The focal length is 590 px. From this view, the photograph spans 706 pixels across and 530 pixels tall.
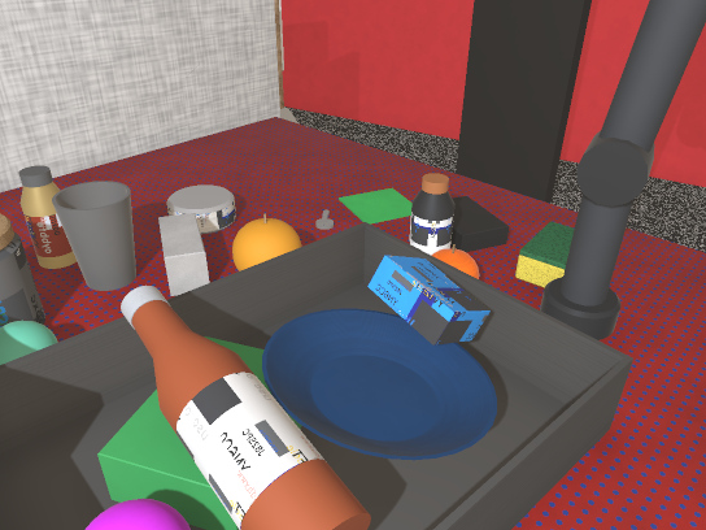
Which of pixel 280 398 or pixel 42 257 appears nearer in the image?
pixel 280 398

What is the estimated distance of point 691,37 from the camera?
43.6 cm

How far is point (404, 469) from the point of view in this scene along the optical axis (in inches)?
17.20

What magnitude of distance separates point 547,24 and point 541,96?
0.21 metres

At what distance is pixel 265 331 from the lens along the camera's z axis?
0.58m

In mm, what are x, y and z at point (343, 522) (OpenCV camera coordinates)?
(-5, 133, 302)

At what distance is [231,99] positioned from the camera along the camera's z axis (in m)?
1.10

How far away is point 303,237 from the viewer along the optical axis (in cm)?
75.7

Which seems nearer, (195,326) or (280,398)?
(280,398)

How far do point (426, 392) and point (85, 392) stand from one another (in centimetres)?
27.2

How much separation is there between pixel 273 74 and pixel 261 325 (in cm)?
72.1

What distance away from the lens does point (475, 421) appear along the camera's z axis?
400 mm

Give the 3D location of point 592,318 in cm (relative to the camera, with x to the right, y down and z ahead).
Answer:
(23.0, 5.2, 55.7)

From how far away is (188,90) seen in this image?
1.03 metres

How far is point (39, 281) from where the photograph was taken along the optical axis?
2.170ft

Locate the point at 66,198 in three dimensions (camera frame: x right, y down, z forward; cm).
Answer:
(-30.0, -7.0, 63.0)

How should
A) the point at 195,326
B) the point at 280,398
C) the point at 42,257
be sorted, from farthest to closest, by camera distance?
the point at 42,257 > the point at 195,326 > the point at 280,398

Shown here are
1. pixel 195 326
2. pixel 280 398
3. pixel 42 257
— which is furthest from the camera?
pixel 42 257

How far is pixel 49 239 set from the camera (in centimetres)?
66.6

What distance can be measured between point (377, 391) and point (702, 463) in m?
0.26

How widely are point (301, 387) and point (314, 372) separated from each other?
26 mm

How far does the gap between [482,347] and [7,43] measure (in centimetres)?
73.5
